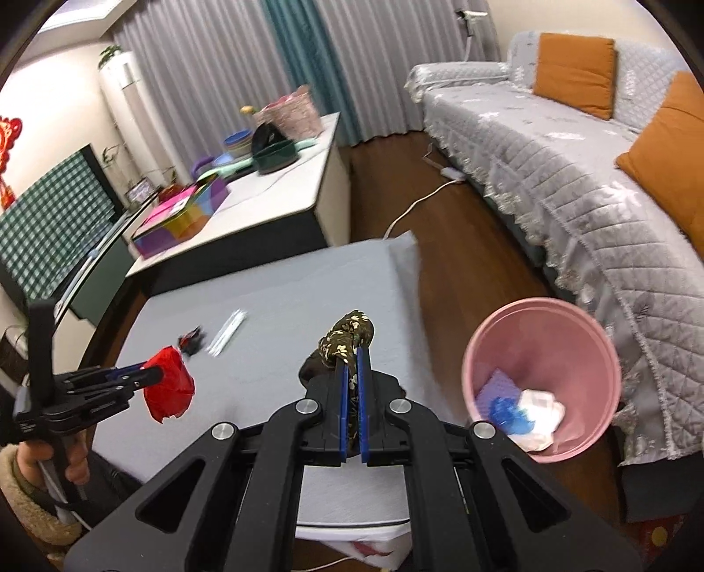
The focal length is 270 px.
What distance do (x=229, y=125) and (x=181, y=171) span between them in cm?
56.4

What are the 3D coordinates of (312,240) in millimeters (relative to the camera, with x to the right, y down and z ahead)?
(-76, -93, 510)

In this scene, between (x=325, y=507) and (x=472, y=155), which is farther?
(x=472, y=155)

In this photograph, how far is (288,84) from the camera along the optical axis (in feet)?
5.372

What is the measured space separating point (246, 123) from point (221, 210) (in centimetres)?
180.5

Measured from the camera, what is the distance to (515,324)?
14.86 inches

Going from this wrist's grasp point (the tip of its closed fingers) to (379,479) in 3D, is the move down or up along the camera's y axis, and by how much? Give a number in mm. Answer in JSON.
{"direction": "down", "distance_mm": 162}

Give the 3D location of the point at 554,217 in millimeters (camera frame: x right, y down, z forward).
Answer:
(460, -163, 473)

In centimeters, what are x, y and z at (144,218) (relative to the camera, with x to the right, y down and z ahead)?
(-142.3, -48.2, 139.8)

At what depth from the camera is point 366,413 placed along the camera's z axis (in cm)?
7.7

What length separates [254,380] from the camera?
14.06 inches

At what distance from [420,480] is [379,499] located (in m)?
0.237

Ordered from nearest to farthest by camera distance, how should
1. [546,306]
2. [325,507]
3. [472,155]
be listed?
[325,507]
[546,306]
[472,155]

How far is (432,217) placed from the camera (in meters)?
1.036

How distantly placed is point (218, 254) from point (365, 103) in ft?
6.338

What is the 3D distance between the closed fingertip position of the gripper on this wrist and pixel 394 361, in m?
0.210

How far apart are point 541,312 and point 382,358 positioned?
271mm

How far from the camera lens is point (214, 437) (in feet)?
0.202

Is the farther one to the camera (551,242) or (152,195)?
(152,195)

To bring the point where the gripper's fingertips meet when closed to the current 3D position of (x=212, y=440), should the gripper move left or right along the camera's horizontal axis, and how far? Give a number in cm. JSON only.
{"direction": "left", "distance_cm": 4.0}

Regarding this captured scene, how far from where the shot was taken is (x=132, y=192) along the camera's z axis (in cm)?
139.3

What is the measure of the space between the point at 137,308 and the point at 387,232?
1488mm

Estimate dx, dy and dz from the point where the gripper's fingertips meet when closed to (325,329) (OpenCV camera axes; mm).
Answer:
(-39, 23, 260)

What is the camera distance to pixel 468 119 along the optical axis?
0.792 meters

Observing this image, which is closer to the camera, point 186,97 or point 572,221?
point 572,221

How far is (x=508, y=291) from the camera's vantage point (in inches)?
27.56

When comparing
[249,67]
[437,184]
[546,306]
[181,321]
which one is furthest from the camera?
[249,67]
